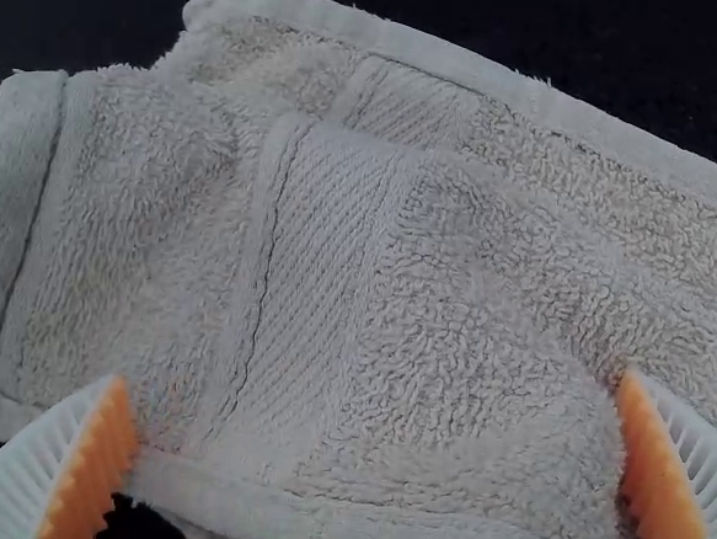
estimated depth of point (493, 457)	10.9 centimeters
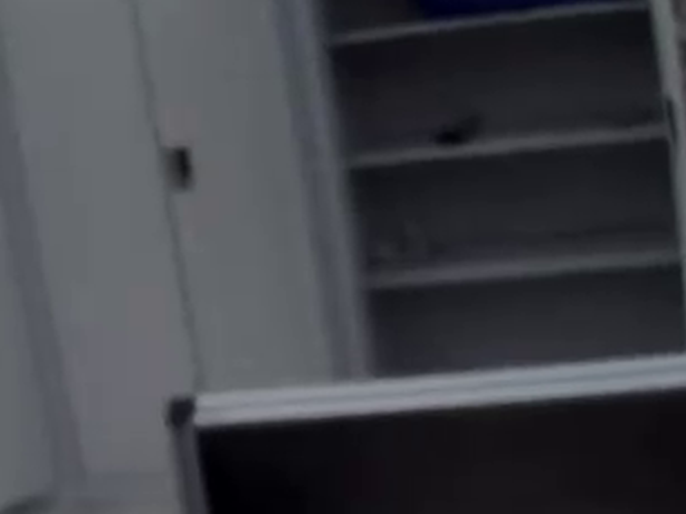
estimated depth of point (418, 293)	389.4 centimeters
